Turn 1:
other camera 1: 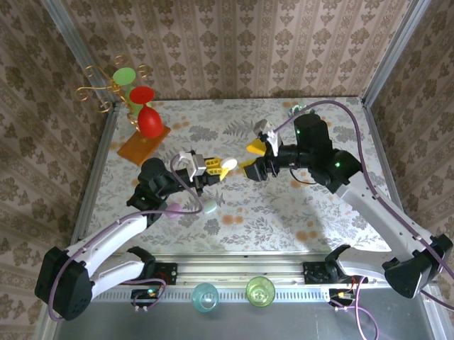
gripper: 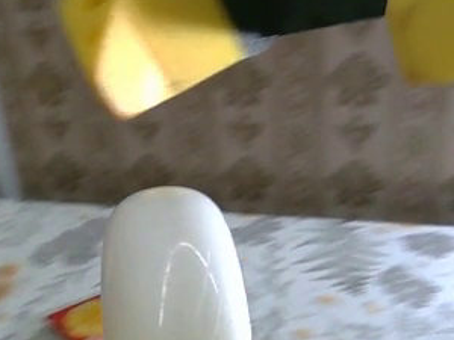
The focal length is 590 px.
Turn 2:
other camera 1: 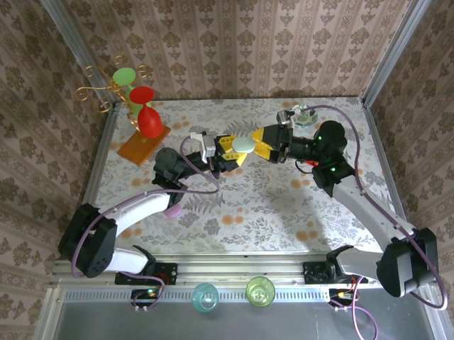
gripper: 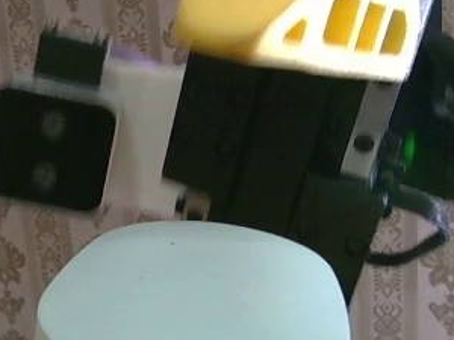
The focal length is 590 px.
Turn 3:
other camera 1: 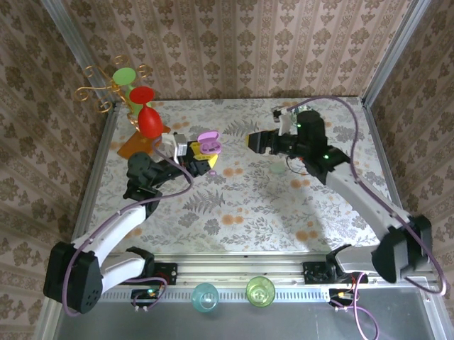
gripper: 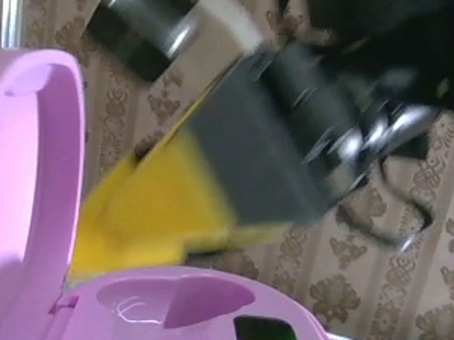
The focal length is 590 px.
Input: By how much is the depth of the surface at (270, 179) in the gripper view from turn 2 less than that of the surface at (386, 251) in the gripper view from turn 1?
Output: 48.1cm
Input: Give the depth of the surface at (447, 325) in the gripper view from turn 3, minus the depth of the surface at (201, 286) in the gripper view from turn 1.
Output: 69.8cm
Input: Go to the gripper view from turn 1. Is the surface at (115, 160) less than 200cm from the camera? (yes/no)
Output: Yes
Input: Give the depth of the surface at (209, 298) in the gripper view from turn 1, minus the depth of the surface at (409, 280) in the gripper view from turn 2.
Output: -61.9cm
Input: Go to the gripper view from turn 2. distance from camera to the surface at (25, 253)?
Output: About 76.3cm
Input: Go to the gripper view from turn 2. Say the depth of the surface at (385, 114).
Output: About 17.6cm
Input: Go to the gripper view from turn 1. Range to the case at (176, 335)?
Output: About 7.1cm
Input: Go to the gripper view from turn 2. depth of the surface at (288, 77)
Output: About 17.6cm
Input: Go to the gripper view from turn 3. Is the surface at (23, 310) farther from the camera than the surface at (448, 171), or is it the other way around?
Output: The surface at (448, 171)
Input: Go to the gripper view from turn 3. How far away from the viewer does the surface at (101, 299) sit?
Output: About 8.5cm
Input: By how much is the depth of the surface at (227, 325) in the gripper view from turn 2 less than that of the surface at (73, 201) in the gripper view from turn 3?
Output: 2.4cm
